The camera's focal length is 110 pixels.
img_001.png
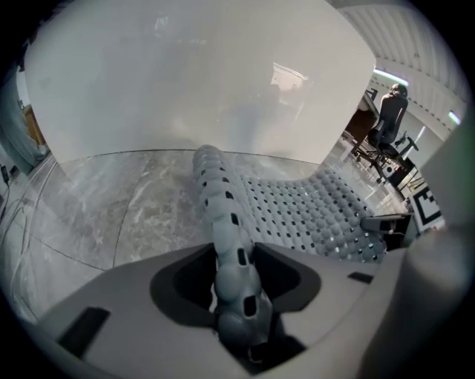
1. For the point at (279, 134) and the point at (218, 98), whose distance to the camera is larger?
I'd go with the point at (279, 134).
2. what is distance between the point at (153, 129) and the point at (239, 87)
Around 293 millimetres.
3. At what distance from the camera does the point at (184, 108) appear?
Depth: 268 millimetres.
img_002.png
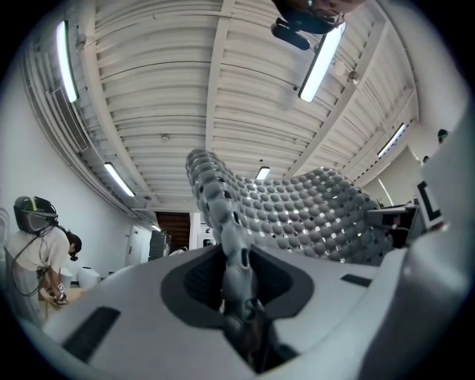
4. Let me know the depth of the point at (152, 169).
2080 millimetres from the camera.
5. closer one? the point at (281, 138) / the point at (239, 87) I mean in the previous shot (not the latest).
The closer one is the point at (239, 87).
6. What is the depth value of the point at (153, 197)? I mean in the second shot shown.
The point at (153, 197) sits about 2843 millimetres away.
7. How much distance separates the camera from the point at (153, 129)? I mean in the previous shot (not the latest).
Its depth is about 287 millimetres.
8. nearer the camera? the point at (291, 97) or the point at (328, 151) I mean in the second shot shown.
The point at (291, 97) sits closer.
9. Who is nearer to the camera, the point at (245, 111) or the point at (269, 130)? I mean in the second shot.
The point at (245, 111) is closest.
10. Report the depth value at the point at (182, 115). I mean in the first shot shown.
Estimated at 279 millimetres.
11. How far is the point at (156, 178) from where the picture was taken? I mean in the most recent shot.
Approximately 2338 millimetres.
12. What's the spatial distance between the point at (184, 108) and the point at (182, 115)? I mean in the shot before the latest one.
Looks like 21 millimetres.
